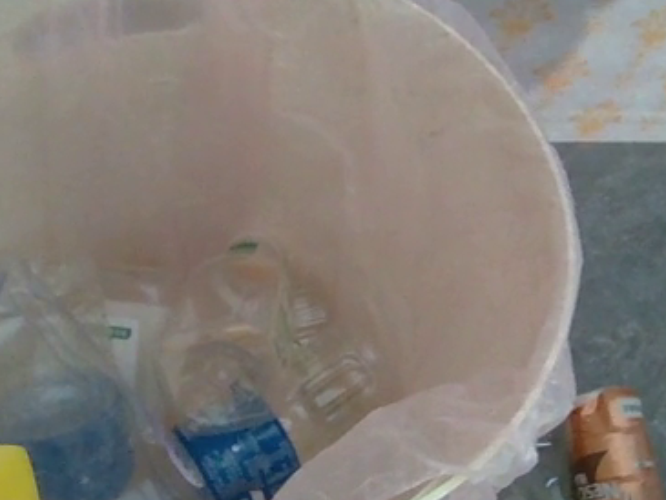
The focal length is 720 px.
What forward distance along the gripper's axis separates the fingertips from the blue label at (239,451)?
Looking down the gripper's axis, the fingertips are behind the blue label at (239,451) by 20.1 centimetres.
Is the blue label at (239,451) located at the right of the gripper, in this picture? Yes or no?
no
